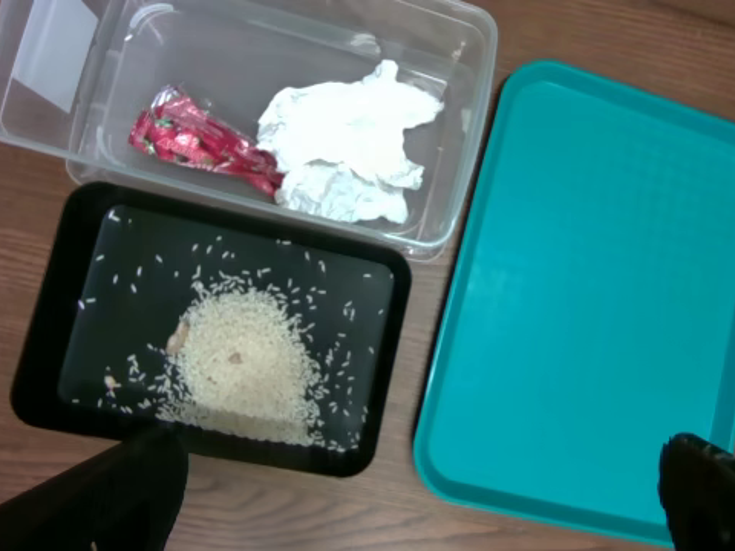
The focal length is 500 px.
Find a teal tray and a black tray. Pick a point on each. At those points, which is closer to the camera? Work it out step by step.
Teal tray: at (593, 349), depth ≈ 47.1 cm
Black tray: at (84, 335), depth ≈ 40.1 cm
Comparison: 40.1 < 47.1
Closer: black tray
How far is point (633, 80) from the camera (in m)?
0.50
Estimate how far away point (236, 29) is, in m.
0.43
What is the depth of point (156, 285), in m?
0.41
